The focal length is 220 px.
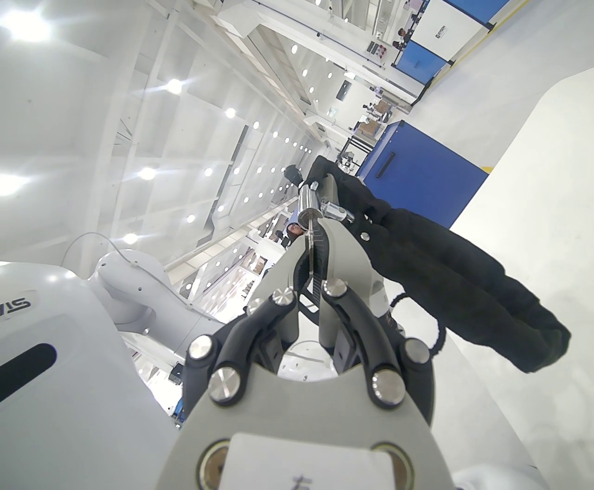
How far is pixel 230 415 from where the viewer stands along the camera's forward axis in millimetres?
53

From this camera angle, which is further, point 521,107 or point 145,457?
point 521,107

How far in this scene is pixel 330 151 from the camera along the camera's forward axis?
6.144 meters

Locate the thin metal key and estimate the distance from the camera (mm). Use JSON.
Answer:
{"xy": [311, 240], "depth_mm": 121}

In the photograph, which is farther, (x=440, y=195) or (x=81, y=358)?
(x=440, y=195)

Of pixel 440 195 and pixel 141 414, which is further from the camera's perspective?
pixel 440 195

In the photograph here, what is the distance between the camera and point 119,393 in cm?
22.5

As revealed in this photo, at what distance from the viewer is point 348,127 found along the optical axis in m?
5.852

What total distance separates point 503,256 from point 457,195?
84.8 centimetres

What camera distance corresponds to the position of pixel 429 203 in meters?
1.120

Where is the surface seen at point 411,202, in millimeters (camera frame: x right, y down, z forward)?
(601, -174, 1145)

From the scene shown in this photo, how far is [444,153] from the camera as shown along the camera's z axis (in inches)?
41.47

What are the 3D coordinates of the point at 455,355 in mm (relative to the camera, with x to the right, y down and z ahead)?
(270, 202, 361)

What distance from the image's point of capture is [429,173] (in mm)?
1090

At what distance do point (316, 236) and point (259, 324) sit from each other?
0.056 meters

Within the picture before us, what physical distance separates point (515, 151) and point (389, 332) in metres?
0.675

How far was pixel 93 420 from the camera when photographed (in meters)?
0.192

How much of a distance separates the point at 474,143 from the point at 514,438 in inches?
99.18
